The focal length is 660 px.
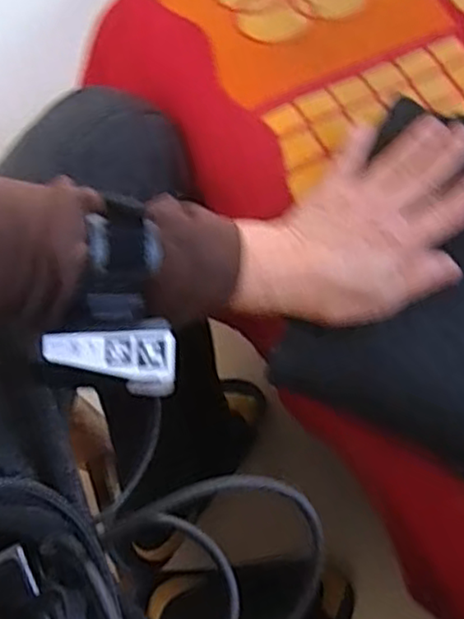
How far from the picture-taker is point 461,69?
528 millimetres

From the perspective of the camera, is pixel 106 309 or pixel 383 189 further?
pixel 383 189

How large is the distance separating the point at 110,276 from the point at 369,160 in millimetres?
203

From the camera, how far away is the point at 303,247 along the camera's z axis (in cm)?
38.4

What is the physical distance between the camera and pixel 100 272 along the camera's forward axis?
0.334m

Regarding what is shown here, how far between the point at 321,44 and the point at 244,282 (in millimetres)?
274

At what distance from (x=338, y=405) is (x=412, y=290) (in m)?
0.085

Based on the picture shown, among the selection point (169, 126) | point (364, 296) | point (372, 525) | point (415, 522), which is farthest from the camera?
point (372, 525)

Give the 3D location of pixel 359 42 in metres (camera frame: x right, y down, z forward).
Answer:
(0.109, -0.227, 0.530)

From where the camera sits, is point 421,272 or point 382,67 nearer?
point 421,272

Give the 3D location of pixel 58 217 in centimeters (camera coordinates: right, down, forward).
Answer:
(-8.3, -4.5, 31.9)

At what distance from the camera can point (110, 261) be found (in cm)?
33.4

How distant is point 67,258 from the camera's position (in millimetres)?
322

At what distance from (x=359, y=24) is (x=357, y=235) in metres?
0.246

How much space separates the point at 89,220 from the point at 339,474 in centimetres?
58.3

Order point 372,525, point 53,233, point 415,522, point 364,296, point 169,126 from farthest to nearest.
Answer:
1. point 372,525
2. point 169,126
3. point 415,522
4. point 364,296
5. point 53,233

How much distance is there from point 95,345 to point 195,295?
59 millimetres

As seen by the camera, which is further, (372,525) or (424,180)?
(372,525)

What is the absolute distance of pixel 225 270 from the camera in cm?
36.0

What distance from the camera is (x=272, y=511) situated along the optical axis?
83.0cm

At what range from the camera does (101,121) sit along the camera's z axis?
48.9 cm

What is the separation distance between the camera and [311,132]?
50.5 cm

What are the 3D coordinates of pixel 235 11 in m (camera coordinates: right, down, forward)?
(0.003, -0.261, 0.548)
